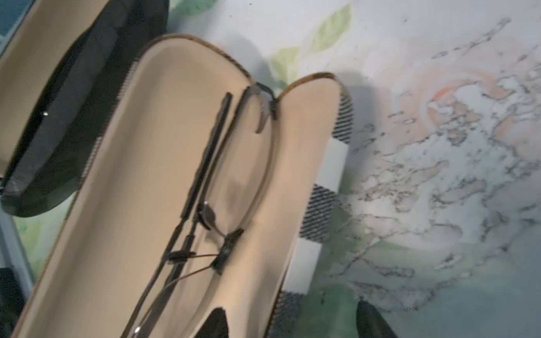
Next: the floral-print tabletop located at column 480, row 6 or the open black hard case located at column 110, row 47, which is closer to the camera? the floral-print tabletop
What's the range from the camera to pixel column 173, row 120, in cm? Close to 12.7 centimeters.
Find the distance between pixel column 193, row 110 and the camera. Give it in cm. Depth: 12.8 centimeters.
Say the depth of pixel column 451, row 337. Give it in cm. I'd estimate 9.4 centimeters.
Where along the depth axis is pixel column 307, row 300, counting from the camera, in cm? It's roughly 11.8 centimeters from the lens.
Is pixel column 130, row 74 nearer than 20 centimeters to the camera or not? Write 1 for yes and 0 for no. 1
